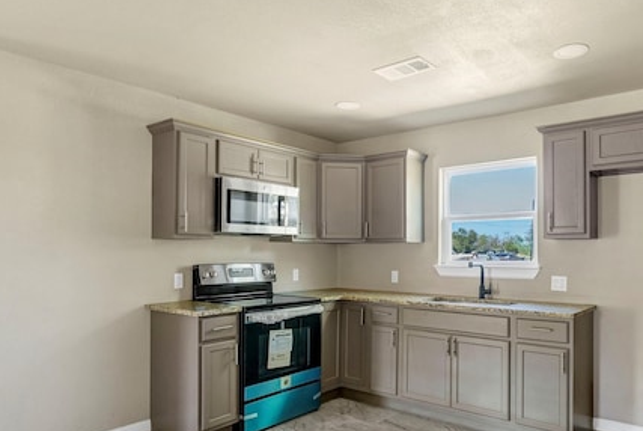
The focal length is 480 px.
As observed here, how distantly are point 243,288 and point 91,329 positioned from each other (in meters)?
1.22

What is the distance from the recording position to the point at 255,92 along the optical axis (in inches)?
152

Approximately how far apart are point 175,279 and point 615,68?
352cm

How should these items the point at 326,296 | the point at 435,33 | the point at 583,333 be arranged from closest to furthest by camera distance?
the point at 435,33 < the point at 583,333 < the point at 326,296

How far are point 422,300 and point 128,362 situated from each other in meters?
2.30

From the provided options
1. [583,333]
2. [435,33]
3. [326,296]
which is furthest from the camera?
[326,296]

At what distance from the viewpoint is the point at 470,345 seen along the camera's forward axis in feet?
11.5

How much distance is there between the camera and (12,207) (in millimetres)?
3227

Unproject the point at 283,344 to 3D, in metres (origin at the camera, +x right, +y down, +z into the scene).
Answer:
(-0.29, 1.03, 3.83)

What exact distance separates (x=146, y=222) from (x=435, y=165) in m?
2.58

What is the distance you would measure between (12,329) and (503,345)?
3.22 metres

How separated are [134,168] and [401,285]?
2.58 metres

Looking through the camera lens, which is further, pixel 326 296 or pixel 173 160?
pixel 326 296

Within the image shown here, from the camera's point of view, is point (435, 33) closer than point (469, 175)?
Yes

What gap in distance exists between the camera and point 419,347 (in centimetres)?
385

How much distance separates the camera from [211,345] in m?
3.41

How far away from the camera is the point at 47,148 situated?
11.2 feet

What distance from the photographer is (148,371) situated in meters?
3.75

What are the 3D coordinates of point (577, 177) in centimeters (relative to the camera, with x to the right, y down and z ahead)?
(190, -29, 341)

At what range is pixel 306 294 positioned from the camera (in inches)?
180

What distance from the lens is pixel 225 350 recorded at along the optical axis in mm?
3487

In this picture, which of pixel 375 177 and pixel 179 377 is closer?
pixel 179 377

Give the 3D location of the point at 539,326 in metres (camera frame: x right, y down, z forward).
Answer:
(1.53, 0.77, 3.18)
